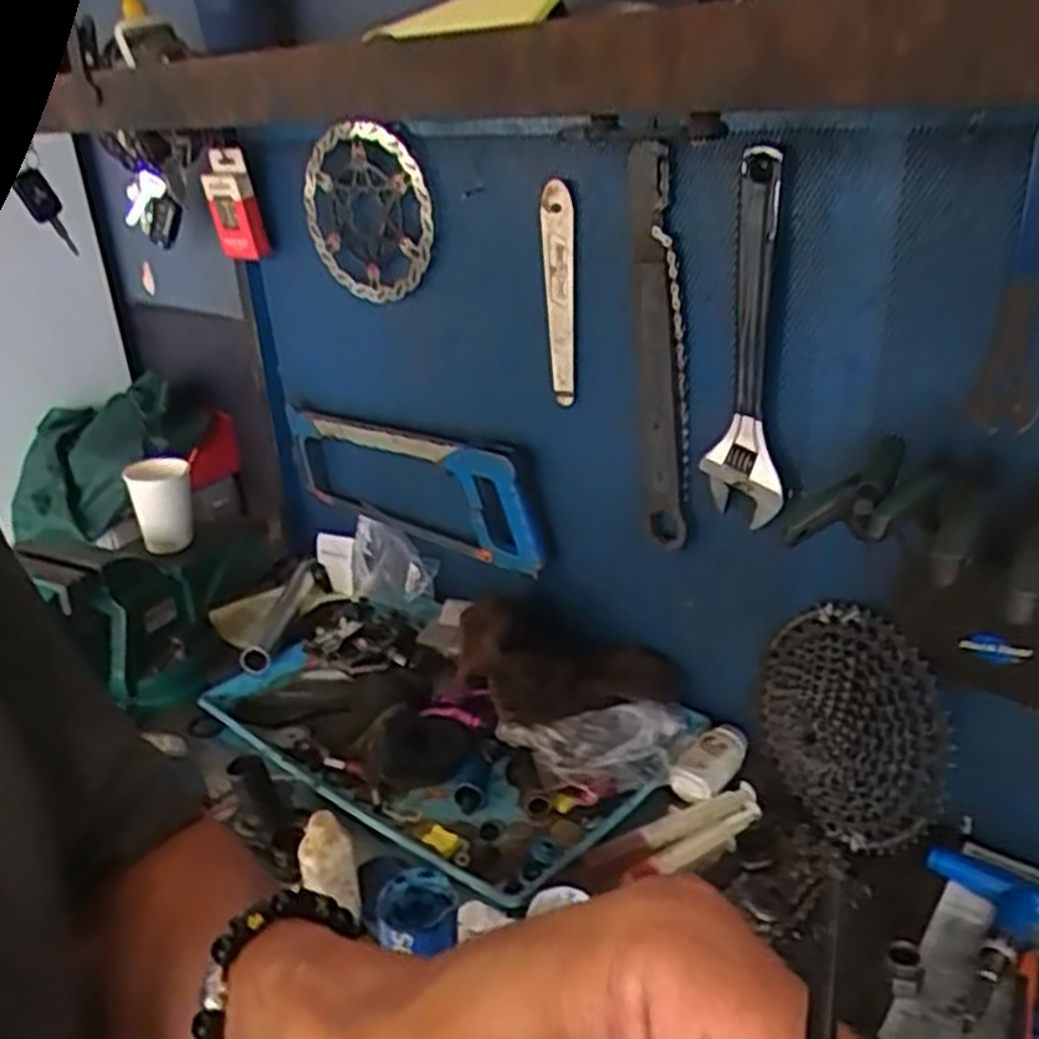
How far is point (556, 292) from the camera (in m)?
0.823
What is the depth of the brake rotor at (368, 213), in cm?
93.1
